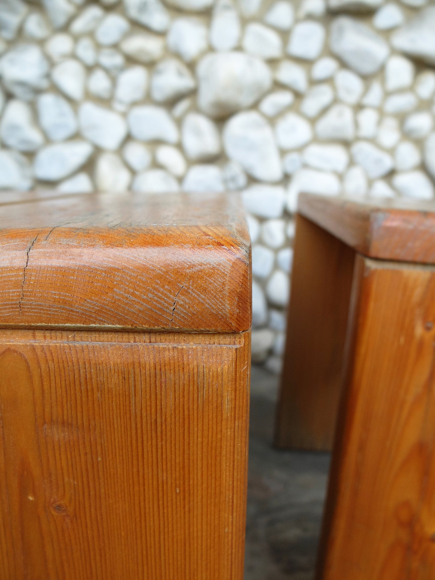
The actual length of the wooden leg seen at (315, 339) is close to 40.5 cm.
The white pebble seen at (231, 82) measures 17.3 cm across.
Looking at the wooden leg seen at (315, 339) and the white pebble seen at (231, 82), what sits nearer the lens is the wooden leg.
